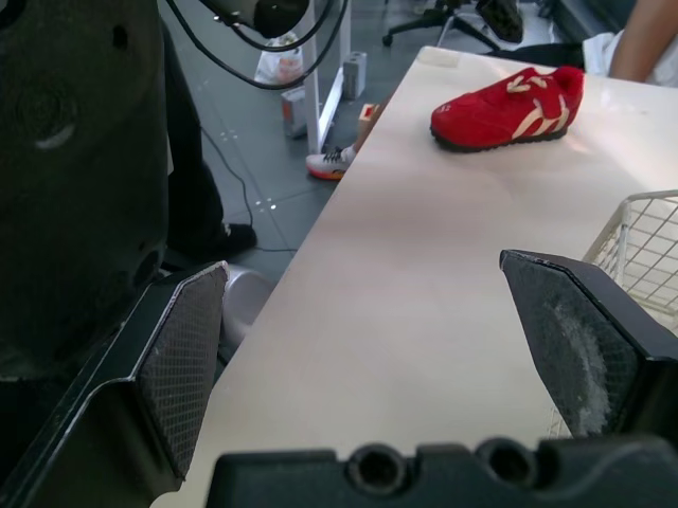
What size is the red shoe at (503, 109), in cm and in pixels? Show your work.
Actual size ≈ 15.5 cm
Endpoints: (431, 120), (582, 97)
Apparent size = sqrt((582 - 431)^2 + (120 - 97)^2) = 153 px
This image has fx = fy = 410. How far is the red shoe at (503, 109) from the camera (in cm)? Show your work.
Distance = focal length * actual size / apparent size = 410 * 15.5 / 153 = 41.5 cm
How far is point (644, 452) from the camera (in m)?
0.048
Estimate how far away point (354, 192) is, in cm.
40.6
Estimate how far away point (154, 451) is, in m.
0.065
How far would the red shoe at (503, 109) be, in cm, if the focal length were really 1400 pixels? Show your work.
Distance = focal length * actual size / apparent size = 1400 * 15.5 / 153 = 141.8 cm
